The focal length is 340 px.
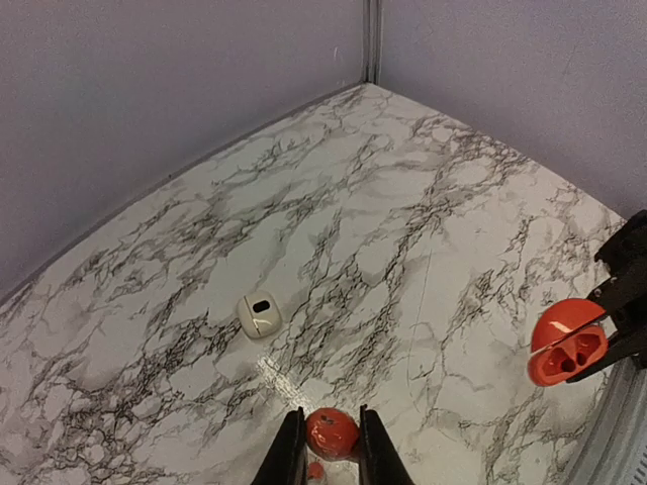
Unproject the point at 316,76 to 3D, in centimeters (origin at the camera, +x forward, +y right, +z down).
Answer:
(69.4, -2.8, -38.5)

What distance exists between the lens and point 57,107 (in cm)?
36.3

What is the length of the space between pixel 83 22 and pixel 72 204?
0.970 ft

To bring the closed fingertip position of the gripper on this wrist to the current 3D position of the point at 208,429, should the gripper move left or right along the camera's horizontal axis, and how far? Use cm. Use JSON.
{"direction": "left", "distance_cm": 12.5}

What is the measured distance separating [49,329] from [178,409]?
0.259 meters

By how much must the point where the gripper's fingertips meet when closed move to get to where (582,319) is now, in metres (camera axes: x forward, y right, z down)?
(0.041, 0.123, -0.019)

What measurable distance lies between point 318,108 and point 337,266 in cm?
40.9

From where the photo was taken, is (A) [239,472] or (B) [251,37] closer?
(A) [239,472]

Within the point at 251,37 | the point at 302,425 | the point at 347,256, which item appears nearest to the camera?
the point at 302,425

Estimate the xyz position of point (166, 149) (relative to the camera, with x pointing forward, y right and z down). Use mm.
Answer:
(548, -293, -180)

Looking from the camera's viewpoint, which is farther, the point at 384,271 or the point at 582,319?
the point at 384,271

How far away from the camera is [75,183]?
44.8 centimetres

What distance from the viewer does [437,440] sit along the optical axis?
0.945 feet

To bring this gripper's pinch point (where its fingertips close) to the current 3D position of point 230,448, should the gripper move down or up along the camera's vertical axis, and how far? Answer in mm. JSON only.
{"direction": "down", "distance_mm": 144}

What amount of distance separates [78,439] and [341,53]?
0.852 metres

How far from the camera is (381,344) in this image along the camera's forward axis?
0.358 metres

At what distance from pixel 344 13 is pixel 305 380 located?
720 millimetres

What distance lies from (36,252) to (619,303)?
73.7 cm

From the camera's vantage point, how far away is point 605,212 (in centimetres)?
46.9

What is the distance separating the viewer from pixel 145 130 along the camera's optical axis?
0.498m

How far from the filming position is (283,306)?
1.289 ft

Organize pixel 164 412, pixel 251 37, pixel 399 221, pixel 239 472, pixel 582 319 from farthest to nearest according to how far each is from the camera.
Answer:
pixel 251 37, pixel 399 221, pixel 164 412, pixel 239 472, pixel 582 319

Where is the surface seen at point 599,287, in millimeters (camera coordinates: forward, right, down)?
(155, 157, 22)

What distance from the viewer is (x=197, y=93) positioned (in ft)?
1.732

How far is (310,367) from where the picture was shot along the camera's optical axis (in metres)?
0.345

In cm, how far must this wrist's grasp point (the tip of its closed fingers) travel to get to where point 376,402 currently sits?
25.1
